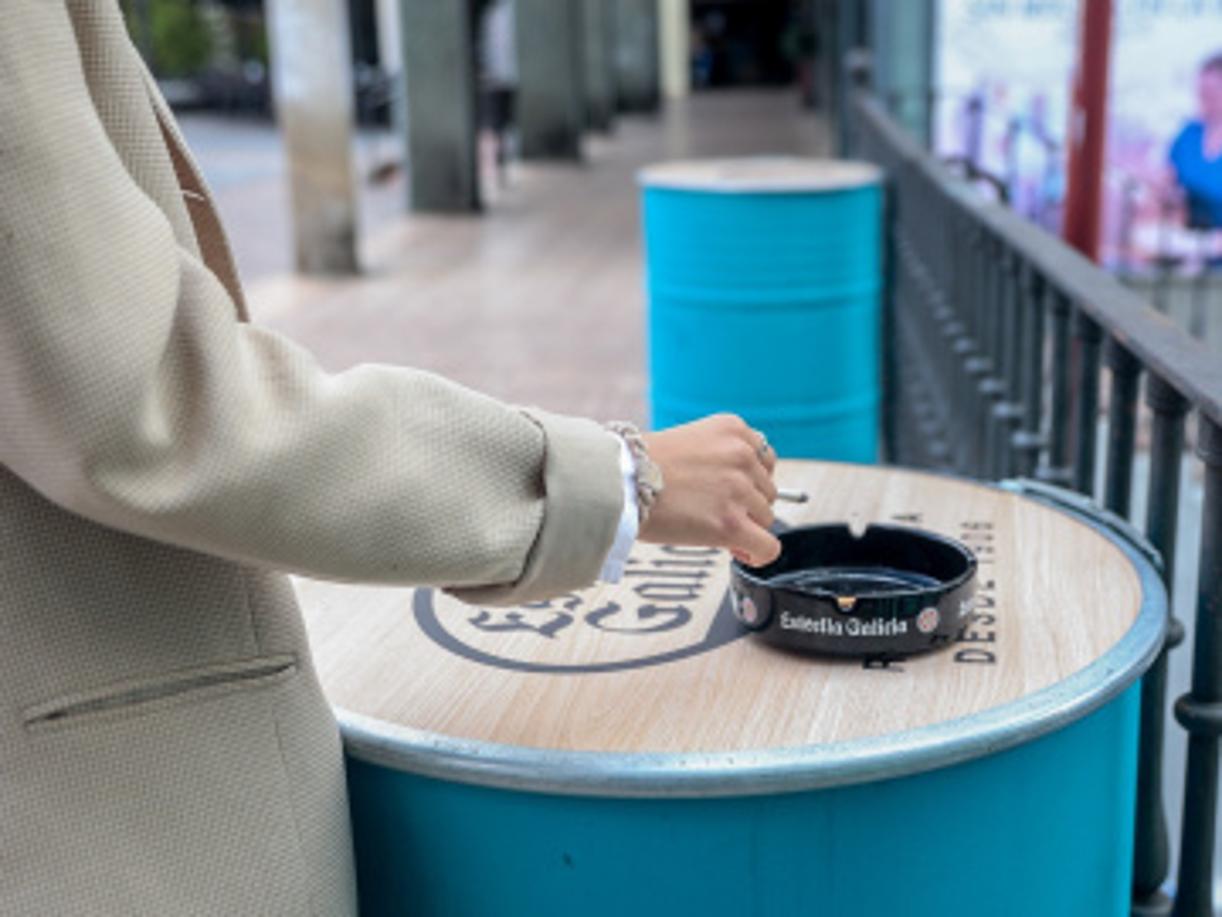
The real-world length of the black ashtray seen at (860, 592) comes to approximately 0.15 m.
